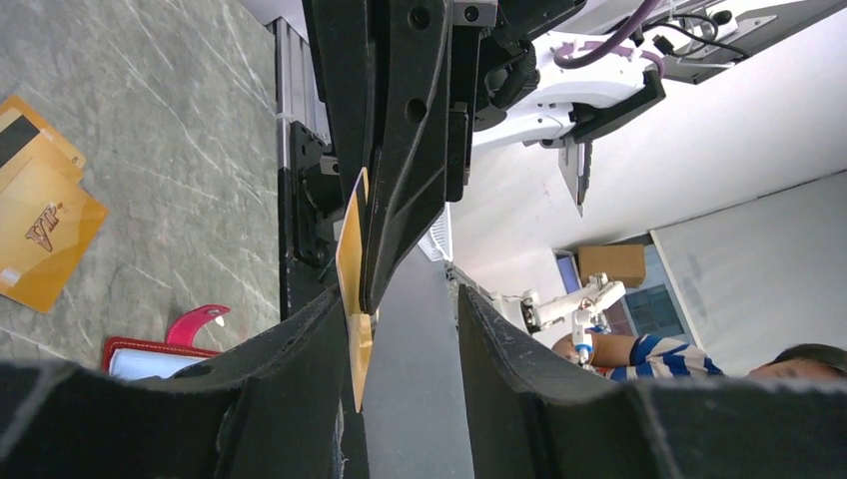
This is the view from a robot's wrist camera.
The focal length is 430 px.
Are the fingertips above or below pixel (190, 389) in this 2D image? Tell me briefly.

The fingertips appear above pixel (190, 389) in the 2D image.

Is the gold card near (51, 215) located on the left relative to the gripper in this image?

Yes

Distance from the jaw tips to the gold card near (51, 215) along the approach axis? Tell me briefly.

The approach-axis offset between the TCP and the gold card near (51, 215) is 10 cm.

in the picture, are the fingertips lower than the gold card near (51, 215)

Yes.

